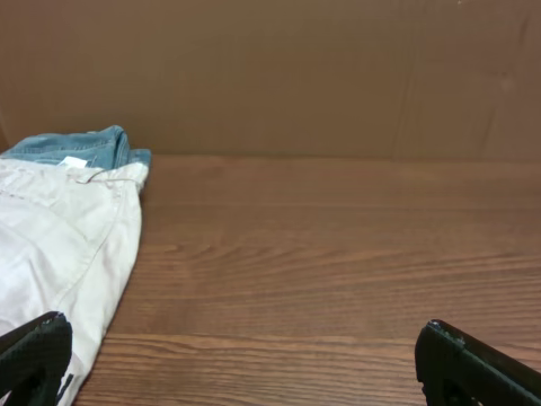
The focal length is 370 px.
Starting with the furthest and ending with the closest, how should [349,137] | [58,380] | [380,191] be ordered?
[349,137], [380,191], [58,380]

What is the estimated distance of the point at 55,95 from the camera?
586 mm

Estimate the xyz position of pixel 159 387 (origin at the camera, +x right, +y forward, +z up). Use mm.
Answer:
(-80, 258, -133)

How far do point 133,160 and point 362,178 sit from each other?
35.7 cm

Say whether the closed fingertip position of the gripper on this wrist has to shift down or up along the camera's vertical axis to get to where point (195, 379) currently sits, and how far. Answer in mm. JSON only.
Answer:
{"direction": "down", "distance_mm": 96}

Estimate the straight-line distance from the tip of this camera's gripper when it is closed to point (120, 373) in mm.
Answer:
221

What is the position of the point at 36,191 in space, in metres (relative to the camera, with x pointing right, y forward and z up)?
(-0.272, 0.406, 0.014)

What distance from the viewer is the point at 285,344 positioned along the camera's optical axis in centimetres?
29.7

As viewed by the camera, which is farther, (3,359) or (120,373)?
(120,373)

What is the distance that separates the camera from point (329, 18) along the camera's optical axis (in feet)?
1.735

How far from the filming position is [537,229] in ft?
1.523

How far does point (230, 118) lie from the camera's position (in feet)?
1.979

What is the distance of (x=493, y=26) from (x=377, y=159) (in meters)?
0.244

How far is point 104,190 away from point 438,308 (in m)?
0.380

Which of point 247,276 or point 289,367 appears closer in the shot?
point 289,367

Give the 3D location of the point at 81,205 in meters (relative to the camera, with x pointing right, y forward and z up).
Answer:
(-0.215, 0.402, -0.003)

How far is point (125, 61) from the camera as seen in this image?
0.558 m

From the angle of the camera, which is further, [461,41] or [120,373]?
[461,41]

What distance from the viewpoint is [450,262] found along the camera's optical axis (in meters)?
0.401

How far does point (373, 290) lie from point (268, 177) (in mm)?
264

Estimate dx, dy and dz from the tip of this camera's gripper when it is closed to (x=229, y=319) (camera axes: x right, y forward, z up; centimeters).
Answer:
(-2.9, 22.2, -6.8)

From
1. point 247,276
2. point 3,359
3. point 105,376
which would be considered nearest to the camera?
point 3,359

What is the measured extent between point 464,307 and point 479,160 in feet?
1.259

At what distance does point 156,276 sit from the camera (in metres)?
0.360

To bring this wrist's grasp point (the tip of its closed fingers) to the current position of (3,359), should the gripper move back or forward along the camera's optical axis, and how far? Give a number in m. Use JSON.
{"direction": "back", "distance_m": 0.028}

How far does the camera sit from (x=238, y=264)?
38.2 cm

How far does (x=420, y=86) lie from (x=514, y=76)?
136mm
